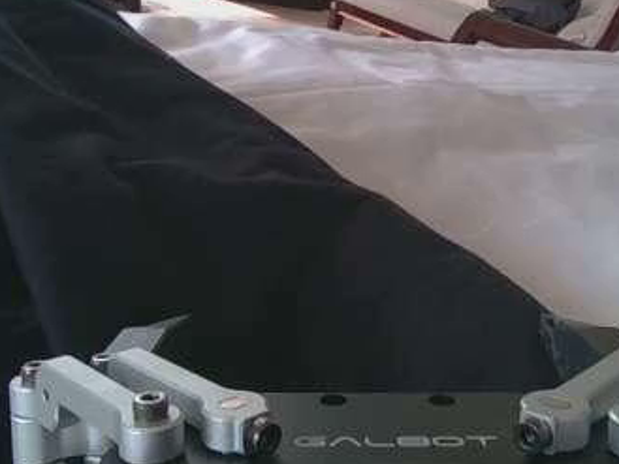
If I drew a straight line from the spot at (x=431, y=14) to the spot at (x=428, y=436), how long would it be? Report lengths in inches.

140.5

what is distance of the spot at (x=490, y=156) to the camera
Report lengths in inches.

18.6

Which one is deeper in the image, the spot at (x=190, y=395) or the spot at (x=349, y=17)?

spot at (x=349, y=17)

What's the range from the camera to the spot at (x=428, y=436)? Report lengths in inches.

5.0

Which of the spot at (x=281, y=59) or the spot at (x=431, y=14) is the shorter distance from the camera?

spot at (x=281, y=59)

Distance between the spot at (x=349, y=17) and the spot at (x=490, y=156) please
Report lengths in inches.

141.8

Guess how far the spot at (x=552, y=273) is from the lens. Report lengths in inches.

14.1

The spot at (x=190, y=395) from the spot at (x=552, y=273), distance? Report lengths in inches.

10.4

